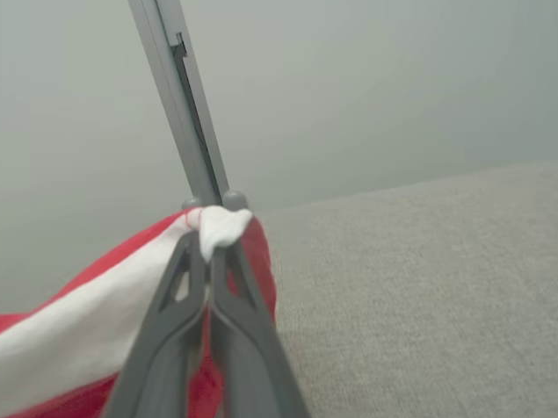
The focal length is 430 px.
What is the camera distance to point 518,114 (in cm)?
67.5

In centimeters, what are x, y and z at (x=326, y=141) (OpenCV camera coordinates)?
(7.0, -10.2, 68.6)

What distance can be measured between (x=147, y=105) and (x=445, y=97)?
0.43 meters

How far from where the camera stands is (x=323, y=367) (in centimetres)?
23.0

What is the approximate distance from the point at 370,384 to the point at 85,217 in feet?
2.10

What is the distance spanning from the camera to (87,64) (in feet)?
1.97

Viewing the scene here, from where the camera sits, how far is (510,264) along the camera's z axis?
0.923 ft

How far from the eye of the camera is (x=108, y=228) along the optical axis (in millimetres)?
741

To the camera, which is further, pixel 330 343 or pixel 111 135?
pixel 111 135

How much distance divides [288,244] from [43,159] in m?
0.52

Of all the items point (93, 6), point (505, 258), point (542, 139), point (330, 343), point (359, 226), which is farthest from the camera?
point (542, 139)

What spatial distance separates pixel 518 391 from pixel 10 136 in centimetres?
71.9

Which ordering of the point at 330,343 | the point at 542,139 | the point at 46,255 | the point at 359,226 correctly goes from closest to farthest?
the point at 330,343 < the point at 359,226 < the point at 46,255 < the point at 542,139

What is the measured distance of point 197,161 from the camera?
696 millimetres

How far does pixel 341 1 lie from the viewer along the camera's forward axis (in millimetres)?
586

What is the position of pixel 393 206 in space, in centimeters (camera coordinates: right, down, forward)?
(8.9, -0.2, 37.0)

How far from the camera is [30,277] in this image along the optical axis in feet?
1.20

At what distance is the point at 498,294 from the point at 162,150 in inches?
21.03

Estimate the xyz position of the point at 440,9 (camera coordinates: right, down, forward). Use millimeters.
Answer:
(206, -258, 598)

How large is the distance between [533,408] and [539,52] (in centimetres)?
57.0

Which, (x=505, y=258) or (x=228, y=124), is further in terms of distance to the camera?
(x=228, y=124)

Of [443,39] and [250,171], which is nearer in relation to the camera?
[443,39]

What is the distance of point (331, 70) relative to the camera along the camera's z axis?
631mm
